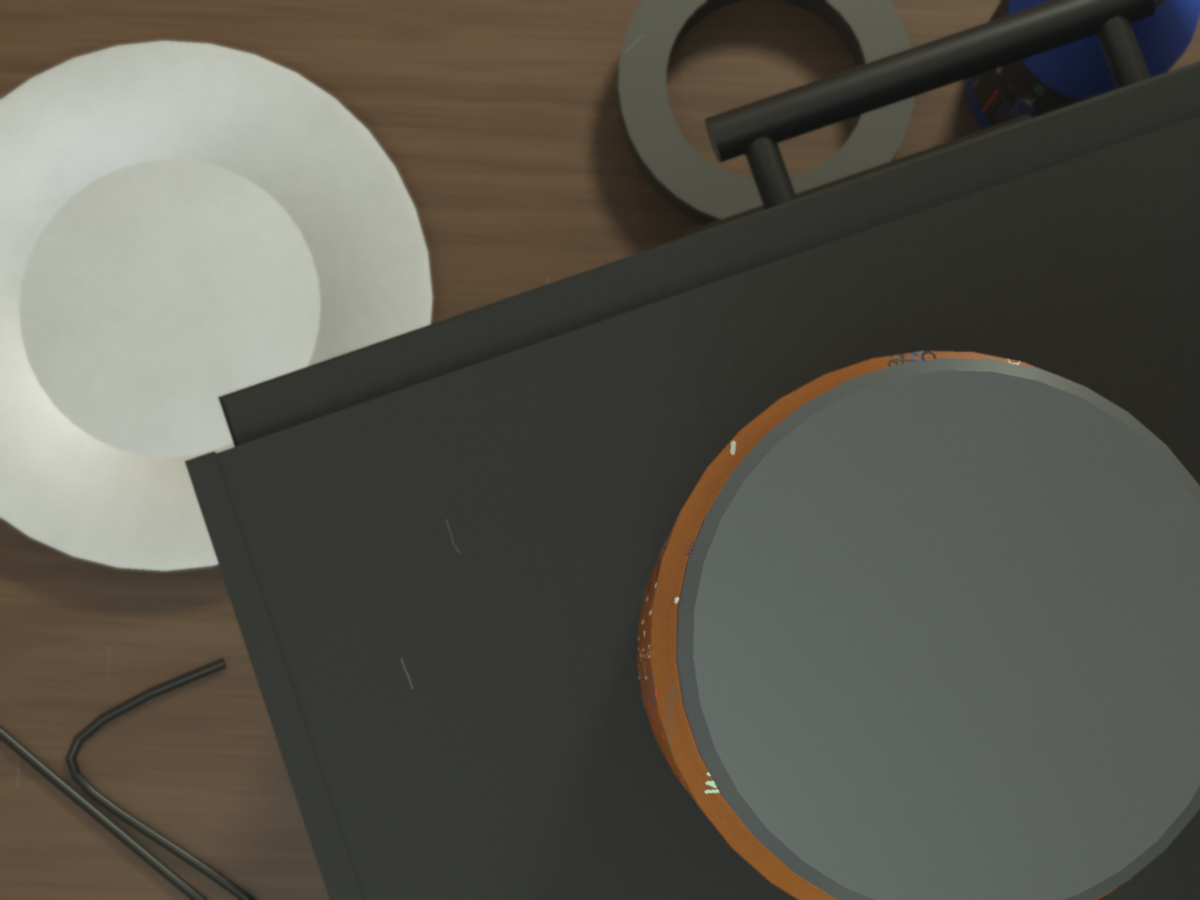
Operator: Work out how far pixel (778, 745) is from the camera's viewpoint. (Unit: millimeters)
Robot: 327
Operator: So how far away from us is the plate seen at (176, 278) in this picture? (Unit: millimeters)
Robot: 920
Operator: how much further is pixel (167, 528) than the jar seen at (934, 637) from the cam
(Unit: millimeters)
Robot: 574
